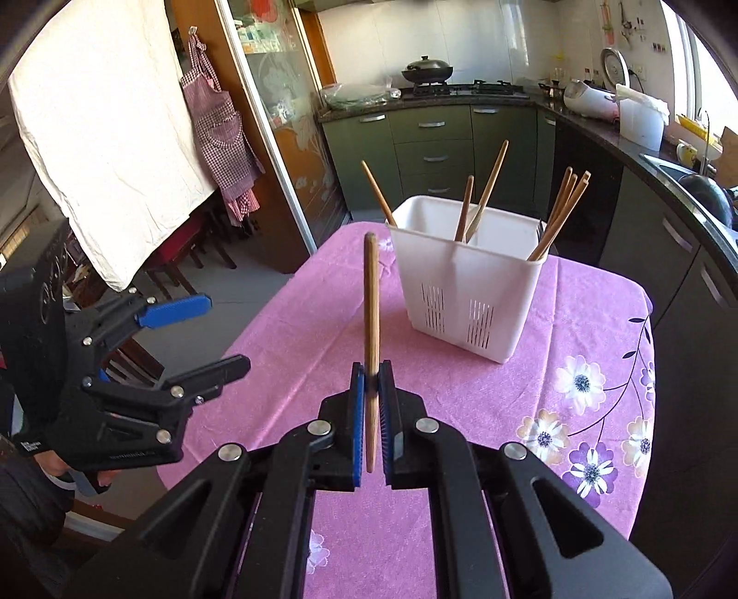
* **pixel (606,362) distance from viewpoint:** 0.252 metres
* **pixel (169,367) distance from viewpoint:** 1.427 metres
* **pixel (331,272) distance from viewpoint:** 0.479 metres
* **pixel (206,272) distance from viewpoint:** 2.034 metres
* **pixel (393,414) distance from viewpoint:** 0.085 metres
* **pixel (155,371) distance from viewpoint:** 1.343 metres
